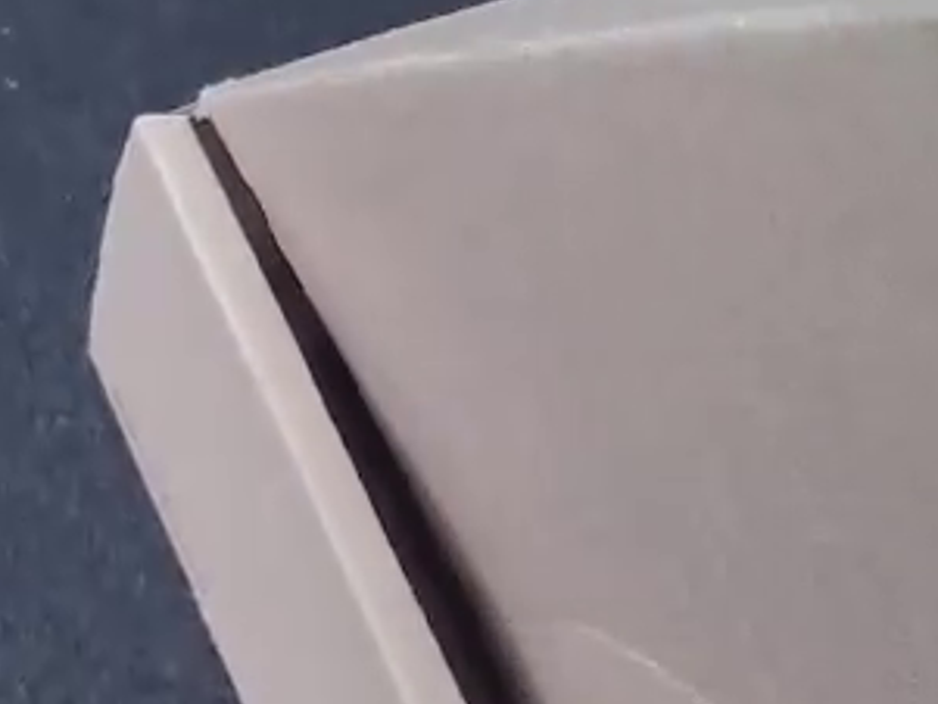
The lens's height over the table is 25.7 cm.
